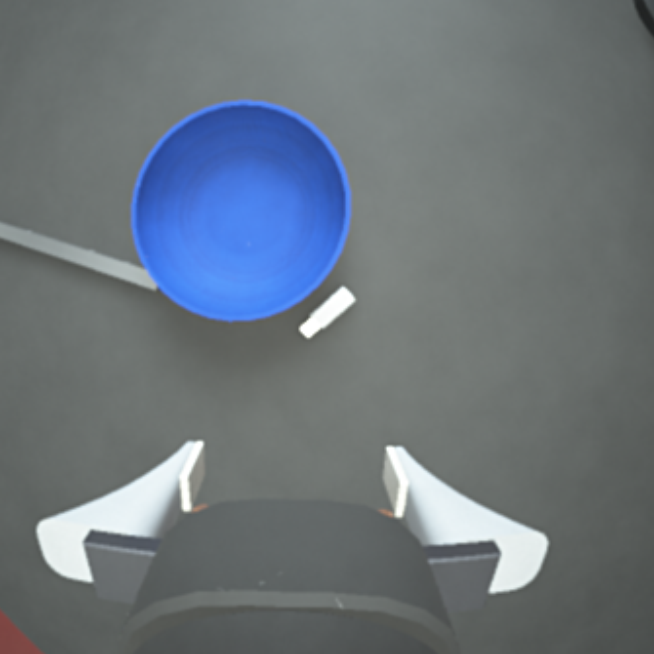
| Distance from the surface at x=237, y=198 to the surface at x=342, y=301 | 11 cm |
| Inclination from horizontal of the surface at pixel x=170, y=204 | 40 deg |
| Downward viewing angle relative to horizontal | 83 deg |
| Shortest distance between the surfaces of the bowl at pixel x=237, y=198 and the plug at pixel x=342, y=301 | 2 cm |
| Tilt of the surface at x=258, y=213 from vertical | 90 deg |
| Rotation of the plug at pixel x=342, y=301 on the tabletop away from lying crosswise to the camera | 41 deg |
